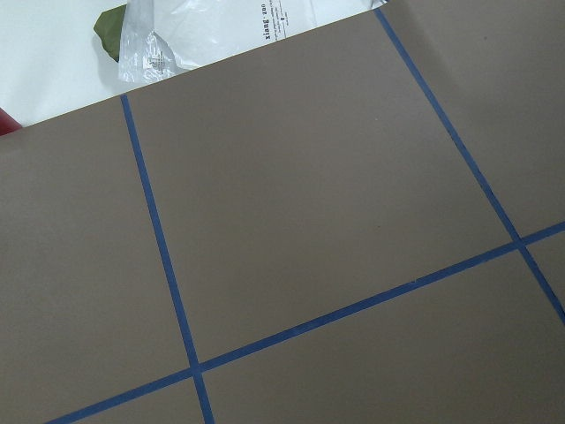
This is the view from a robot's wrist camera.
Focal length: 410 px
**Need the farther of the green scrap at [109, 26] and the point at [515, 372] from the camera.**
The green scrap at [109, 26].

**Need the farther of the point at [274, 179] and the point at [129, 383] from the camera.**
The point at [274, 179].

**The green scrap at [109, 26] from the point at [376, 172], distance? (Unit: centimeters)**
55.3 cm.

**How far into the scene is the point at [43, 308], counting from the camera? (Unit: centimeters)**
49.4 cm.

